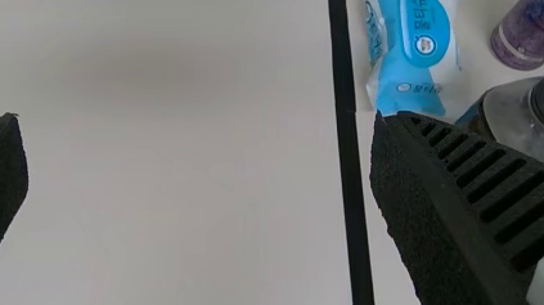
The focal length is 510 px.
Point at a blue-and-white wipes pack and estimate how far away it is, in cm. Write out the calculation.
Position in the image: (409, 10)
Edges: (370, 43), (456, 42)
Size in the image = √((456 − 370)² + (43 − 42)²) = 86 px
Actual size ≈ 7.7 cm
Depth = focal length × actual size ÷ size in the image = 510 × 7.7 ÷ 86 = 45.7 cm
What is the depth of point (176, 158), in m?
0.452
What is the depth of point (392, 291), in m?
0.407
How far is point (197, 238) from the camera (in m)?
0.423
